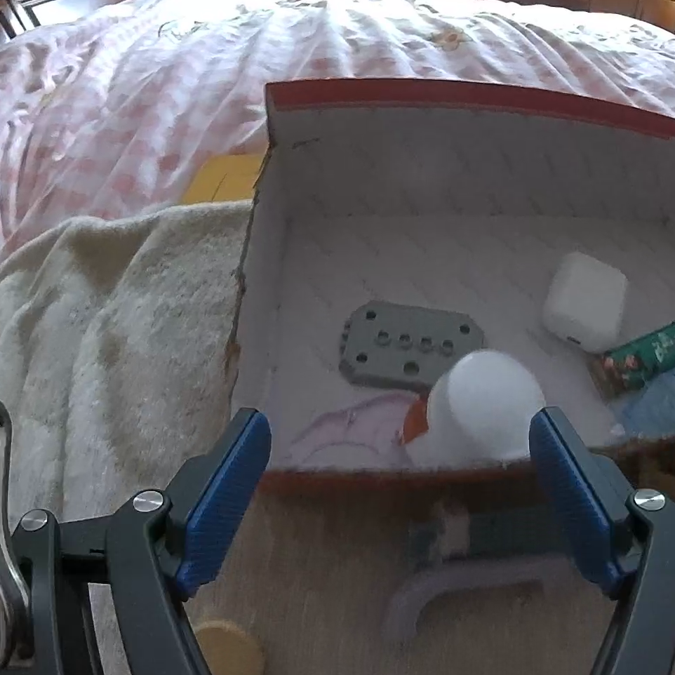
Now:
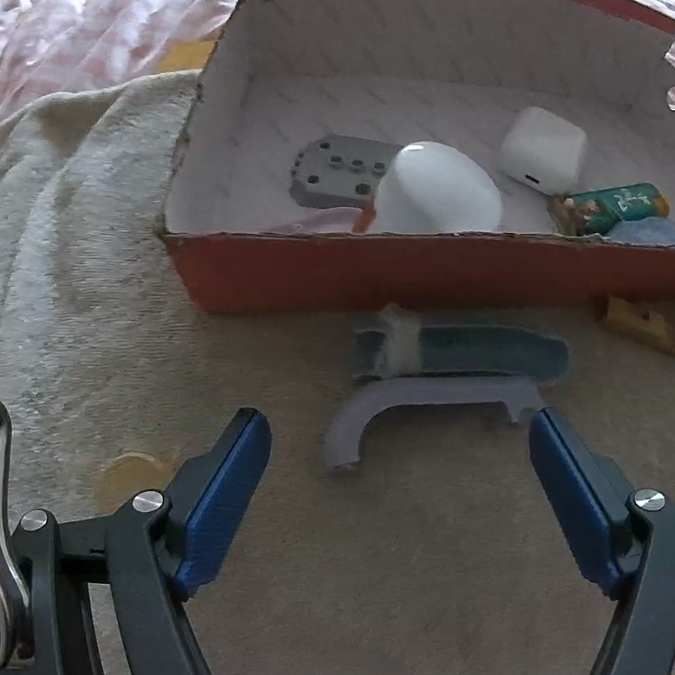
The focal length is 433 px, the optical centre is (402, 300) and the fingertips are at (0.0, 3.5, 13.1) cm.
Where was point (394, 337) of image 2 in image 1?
[446, 531]
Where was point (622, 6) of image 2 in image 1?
[661, 125]
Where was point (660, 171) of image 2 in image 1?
out of view
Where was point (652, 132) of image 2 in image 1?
out of view
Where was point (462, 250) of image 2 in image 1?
[508, 473]
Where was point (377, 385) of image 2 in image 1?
[430, 571]
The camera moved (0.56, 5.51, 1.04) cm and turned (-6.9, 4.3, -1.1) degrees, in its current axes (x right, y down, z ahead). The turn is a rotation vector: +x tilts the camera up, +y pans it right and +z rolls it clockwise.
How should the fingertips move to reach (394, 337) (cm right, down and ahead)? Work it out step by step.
In image 1: (446, 531)
Lens distortion: too large to triangulate
Depth: about 14.0 cm
Right of the camera = (x - centre x) * depth / focal length = (394 - 402) * 14.0 / 433 = -0.3 cm
Down from the camera = (y - centre y) * depth / focal length = (337 - 300) * 14.0 / 433 = 1.2 cm
From the fingertips = (right, down, depth) - fingertips = (-0.3, 1.2, 14.0) - (0.0, 3.5, 13.1) = (-0.3, -2.3, 0.9) cm
Would the fingertips close on that exact spot? no
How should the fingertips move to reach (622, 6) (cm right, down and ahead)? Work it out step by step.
In image 1: (661, 125)
Lens distortion: too large to triangulate
Depth: about 19.4 cm
Right of the camera: about 13.5 cm
Down from the camera: about -18.0 cm
From the fingertips = (right, down, depth) - fingertips = (13.5, -18.0, 19.4) - (0.0, 3.5, 13.1) = (13.5, -21.5, 6.3) cm
Would the fingertips close on that exact spot? no
